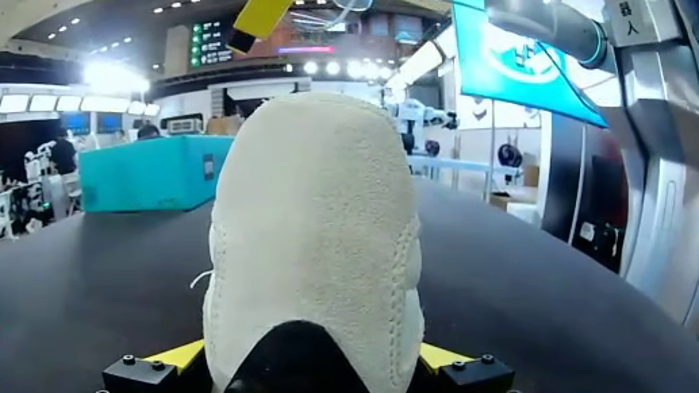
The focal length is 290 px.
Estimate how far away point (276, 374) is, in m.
0.064
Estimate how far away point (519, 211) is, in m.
1.605
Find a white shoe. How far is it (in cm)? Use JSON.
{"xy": [314, 228], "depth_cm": 7.6}
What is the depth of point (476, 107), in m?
3.610
